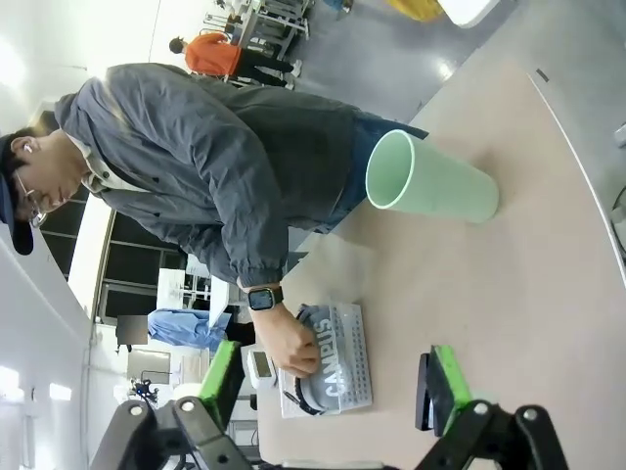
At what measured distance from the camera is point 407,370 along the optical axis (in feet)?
1.71

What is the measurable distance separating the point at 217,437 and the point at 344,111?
76.1 cm

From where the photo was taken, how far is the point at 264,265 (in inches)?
22.45

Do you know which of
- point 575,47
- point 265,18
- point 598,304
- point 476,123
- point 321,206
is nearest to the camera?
point 598,304

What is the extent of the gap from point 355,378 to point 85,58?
5103 millimetres

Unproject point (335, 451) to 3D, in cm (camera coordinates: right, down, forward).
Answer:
(4.7, 45.1, 67.3)

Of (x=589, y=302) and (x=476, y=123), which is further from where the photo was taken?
(x=476, y=123)

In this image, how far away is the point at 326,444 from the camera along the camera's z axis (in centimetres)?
71.3

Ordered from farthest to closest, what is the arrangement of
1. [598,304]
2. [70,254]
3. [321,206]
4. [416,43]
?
[70,254] > [416,43] > [321,206] > [598,304]

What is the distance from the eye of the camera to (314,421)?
2.561ft

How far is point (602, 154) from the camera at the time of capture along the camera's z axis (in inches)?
35.69

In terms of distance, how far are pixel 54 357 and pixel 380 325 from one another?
4305mm

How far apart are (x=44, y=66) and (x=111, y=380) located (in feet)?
16.39

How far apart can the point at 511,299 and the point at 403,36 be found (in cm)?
229.3

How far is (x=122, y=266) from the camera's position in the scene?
5.88 meters

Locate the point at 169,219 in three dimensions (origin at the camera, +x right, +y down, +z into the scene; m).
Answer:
(-0.331, -0.055, 0.766)

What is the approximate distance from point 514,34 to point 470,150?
134.9 cm

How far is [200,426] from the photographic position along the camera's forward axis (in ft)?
0.29

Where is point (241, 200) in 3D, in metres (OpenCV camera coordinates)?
(-0.114, -0.069, 0.547)

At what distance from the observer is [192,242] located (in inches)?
33.30

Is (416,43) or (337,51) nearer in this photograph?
(416,43)

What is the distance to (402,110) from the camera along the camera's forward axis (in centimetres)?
202.6
